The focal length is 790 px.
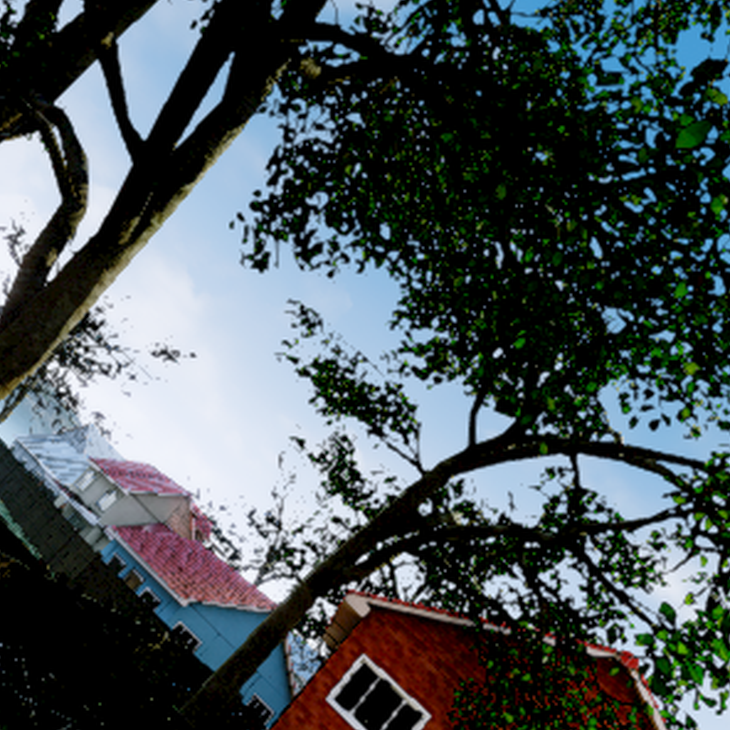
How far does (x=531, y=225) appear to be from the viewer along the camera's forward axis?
5879mm

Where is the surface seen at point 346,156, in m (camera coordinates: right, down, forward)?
(-0.31, -2.38, 9.06)

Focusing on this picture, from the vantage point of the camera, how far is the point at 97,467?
5970cm

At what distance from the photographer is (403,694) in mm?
19372

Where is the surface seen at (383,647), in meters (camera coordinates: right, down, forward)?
(0.19, 6.82, 19.74)

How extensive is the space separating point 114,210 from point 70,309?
2.75ft

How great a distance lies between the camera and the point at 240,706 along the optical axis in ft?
116

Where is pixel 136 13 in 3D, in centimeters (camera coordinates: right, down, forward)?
(-340, -515, 1099)

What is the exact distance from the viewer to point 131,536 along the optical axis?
152 feet

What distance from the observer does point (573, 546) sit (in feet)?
46.1

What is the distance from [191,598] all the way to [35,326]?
120ft

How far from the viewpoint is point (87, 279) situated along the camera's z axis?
574 cm

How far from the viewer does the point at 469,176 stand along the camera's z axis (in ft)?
18.9

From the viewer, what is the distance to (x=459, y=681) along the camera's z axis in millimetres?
19661
